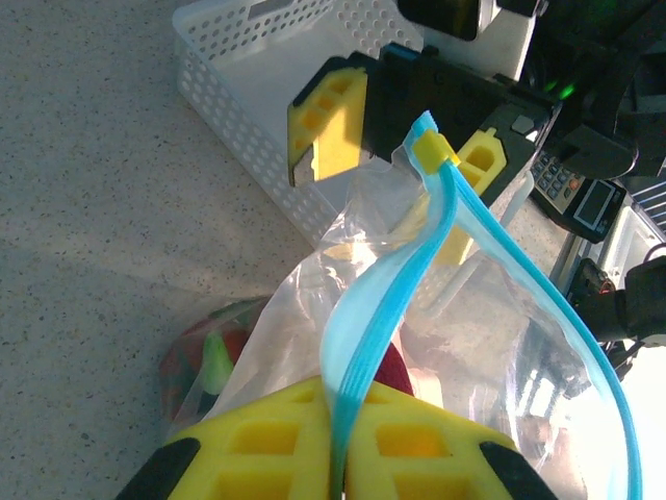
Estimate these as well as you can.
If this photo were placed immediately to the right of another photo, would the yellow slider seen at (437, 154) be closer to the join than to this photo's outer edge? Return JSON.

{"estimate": "no"}

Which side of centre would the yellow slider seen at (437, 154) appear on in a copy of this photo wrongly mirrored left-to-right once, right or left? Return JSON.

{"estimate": "left"}

